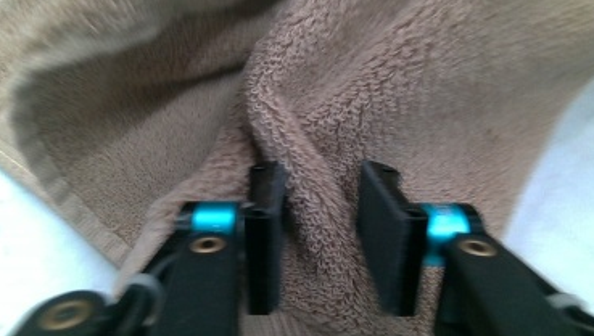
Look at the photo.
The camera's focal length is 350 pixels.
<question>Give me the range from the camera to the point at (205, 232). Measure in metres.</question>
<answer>It's about 0.075 metres away.</answer>
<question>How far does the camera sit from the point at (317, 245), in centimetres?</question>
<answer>9.9 centimetres.</answer>
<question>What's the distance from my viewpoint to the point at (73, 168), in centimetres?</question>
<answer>11.4 centimetres from the camera.</answer>
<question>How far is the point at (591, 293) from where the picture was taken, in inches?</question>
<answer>Approximately 4.9 inches.</answer>
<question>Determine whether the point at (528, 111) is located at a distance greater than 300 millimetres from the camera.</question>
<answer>no</answer>
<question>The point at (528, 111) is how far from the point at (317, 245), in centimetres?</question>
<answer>It comes to 10.7 centimetres.</answer>
